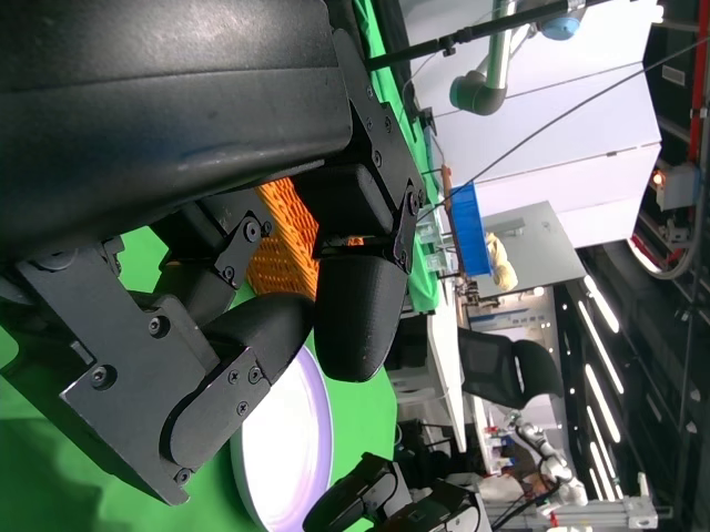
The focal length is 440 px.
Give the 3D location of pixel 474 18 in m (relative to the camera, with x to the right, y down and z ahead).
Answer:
(0.448, -1.004, 1.734)

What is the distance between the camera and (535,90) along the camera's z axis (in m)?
1.930

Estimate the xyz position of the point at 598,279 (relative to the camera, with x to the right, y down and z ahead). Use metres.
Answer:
(2.908, 0.155, 5.335)

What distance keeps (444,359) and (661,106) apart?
13.742ft

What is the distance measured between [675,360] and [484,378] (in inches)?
135.89

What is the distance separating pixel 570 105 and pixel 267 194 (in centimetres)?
194.2

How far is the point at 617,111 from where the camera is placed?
182.7 centimetres

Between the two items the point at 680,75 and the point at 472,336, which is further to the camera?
the point at 680,75

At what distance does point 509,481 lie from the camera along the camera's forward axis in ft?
8.434

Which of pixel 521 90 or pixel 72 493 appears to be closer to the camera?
pixel 72 493

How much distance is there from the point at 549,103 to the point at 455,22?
0.554m

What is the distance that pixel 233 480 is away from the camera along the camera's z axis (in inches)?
14.55

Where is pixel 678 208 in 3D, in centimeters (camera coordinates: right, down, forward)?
(294.2, -54.5, 400.6)

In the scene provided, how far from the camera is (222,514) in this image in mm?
348

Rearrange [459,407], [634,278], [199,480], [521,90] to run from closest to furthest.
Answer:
[199,480]
[459,407]
[521,90]
[634,278]

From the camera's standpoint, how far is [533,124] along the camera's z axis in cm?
195.2

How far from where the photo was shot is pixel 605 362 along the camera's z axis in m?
5.130

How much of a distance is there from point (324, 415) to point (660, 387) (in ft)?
17.817

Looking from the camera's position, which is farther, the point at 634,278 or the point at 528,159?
the point at 634,278

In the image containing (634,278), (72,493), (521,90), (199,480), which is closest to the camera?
(72,493)

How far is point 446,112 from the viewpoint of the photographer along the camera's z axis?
199.1cm

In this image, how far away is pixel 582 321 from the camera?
5211 mm

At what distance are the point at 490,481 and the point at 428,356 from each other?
5.596 feet
